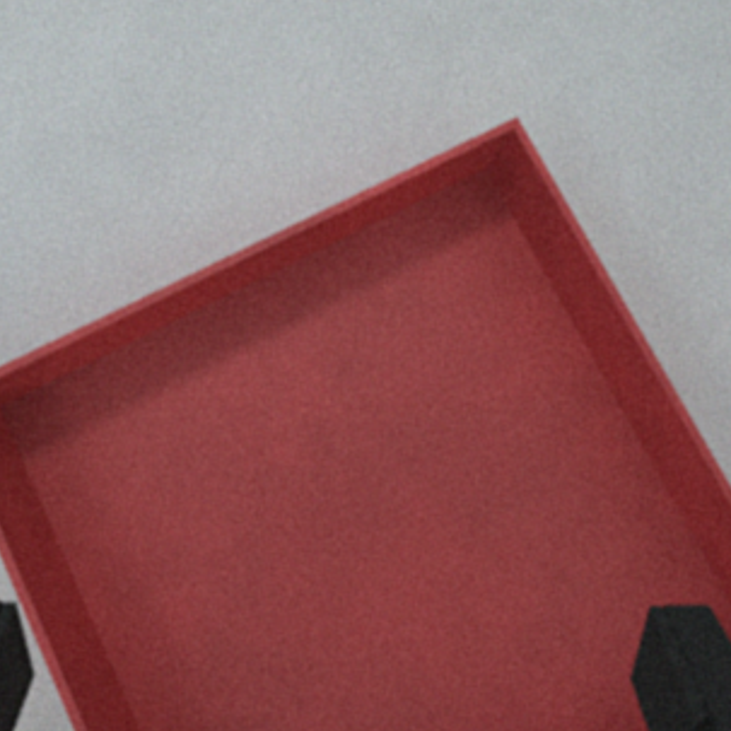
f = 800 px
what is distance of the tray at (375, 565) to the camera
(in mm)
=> 260mm.
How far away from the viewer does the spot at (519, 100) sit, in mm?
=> 279mm.
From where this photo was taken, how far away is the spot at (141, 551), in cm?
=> 25.5cm.
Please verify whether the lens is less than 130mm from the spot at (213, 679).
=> No.
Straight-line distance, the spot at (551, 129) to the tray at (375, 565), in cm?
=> 16.0cm.
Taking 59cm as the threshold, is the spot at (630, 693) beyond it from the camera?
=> No.
